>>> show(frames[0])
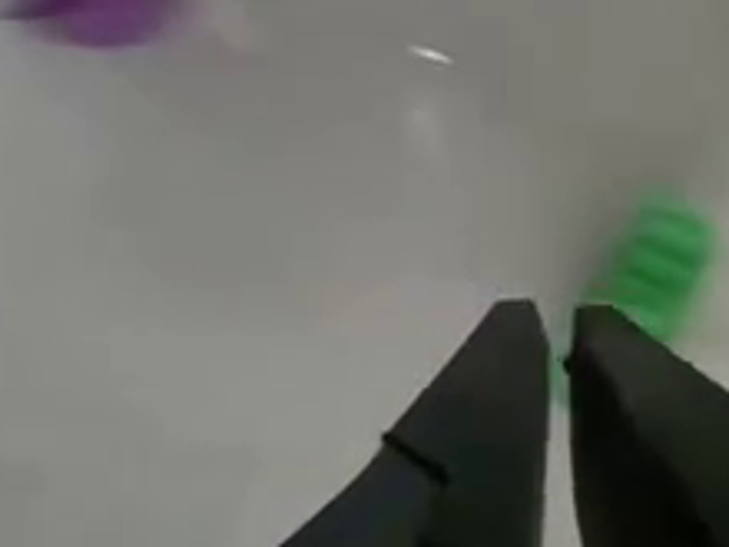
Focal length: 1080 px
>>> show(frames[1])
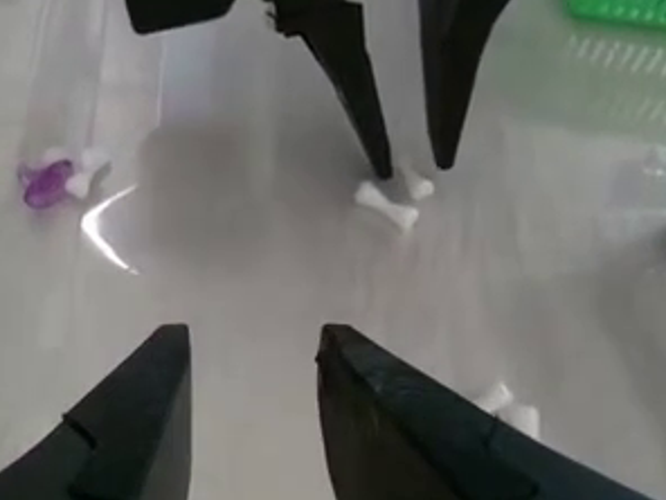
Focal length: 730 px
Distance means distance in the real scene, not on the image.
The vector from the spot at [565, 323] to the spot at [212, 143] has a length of 14.6 cm.
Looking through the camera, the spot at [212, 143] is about 29.2 cm away.
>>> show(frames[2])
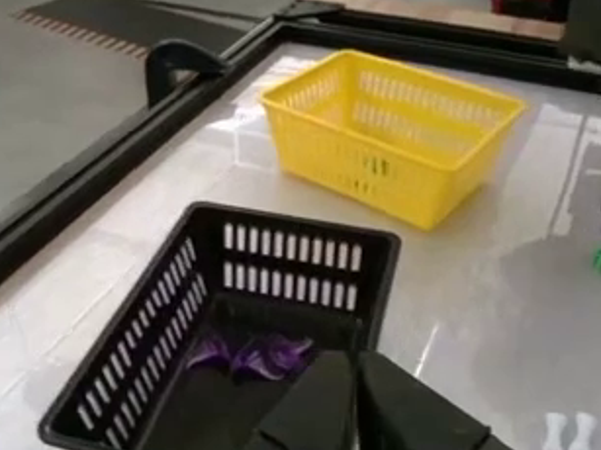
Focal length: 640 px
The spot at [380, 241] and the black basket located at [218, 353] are 9.8 cm apart.
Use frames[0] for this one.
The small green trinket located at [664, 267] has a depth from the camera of 15.5 cm.
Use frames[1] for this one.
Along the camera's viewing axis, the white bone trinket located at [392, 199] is 29.0 cm out.
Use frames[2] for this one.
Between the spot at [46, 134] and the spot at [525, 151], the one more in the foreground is the spot at [525, 151].
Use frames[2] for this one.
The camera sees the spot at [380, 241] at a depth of 31.4 cm.
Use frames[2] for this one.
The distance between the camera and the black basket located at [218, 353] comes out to 31.3 cm.
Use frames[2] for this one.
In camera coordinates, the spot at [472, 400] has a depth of 29.9 cm.
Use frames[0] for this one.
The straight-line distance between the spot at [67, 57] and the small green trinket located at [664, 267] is 9.3 cm.
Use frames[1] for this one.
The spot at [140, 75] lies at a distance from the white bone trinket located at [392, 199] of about 12.1 cm.
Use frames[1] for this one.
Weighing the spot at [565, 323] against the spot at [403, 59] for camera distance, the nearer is the spot at [565, 323].
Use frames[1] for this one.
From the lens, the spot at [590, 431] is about 24.6 cm away.
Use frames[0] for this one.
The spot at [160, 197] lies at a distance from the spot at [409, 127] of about 4.0 cm.
